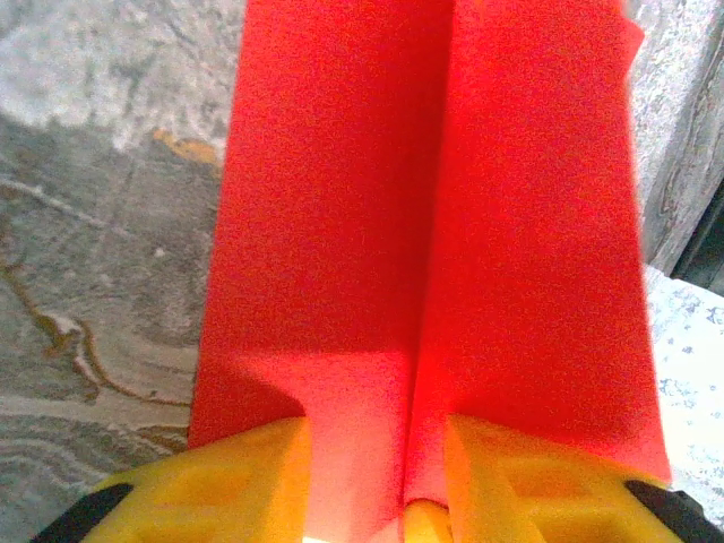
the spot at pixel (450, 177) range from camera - 8.4 centimetres.
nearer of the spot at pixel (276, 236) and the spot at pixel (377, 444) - The spot at pixel (276, 236).
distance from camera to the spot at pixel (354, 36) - 5.9 centimetres.
